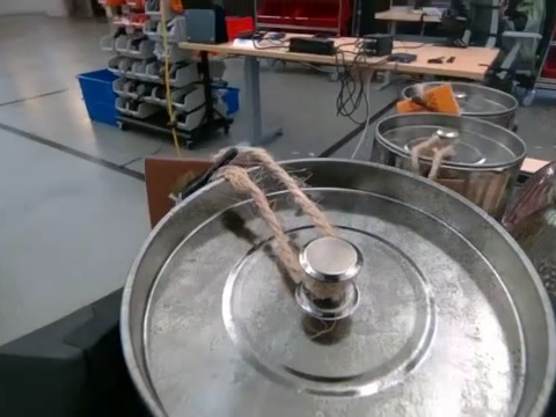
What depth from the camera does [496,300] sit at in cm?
8.2

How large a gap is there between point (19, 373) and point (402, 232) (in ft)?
0.30

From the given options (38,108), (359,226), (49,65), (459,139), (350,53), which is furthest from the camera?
(49,65)

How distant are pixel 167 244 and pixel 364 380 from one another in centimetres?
5.8

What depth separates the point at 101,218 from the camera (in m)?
2.20

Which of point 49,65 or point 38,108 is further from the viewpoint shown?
point 49,65

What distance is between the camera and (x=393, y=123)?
21.7 centimetres

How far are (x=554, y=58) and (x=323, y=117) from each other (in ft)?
7.72

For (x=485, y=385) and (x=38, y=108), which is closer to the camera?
(x=485, y=385)

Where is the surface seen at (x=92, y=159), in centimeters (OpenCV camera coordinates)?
(-142.0, -37.6, 288.9)

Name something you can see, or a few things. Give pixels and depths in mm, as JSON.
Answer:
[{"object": "silver round-topped candle stick holder", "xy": [336, 302], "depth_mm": 88}]

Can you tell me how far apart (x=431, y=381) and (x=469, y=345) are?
13mm

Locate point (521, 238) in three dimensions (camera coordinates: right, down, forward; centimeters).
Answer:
(14.6, 1.8, 21.9)

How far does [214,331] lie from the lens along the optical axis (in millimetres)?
86

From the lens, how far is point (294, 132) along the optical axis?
3.15 metres

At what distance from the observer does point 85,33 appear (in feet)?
18.48

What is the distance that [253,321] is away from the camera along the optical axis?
0.09 m

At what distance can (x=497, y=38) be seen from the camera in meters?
2.80
